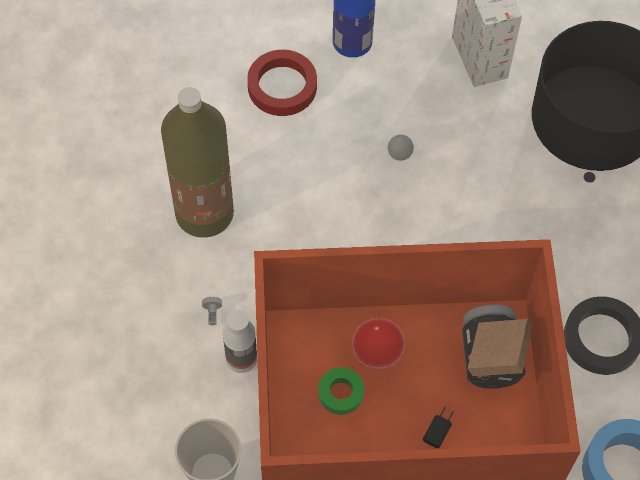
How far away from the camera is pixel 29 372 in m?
1.98

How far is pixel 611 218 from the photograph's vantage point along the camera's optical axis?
210.2 centimetres

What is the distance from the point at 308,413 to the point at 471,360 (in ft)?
0.80

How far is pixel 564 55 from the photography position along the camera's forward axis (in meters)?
2.18

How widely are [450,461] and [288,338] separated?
347 millimetres

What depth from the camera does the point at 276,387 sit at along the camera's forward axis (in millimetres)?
1968

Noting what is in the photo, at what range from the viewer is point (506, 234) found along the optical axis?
208.8 cm

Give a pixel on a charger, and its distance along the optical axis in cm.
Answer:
(437,430), 192.4 cm

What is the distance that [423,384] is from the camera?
1.97 m

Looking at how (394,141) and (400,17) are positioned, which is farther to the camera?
(400,17)

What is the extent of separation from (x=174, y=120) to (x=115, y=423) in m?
0.43

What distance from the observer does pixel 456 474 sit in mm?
1811

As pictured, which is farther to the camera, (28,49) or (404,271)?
(28,49)

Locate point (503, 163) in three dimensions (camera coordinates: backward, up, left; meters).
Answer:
(-2.145, 0.117, -0.281)

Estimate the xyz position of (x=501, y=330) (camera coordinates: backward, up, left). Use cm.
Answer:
(-188.6, -12.2, -24.4)

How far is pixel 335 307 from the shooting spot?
2.02 meters

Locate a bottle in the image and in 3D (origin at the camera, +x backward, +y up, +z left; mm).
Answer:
[198, 165], at (-1896, 101, 164)

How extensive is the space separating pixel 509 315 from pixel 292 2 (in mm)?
669

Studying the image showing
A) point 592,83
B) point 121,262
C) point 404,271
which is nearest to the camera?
point 404,271
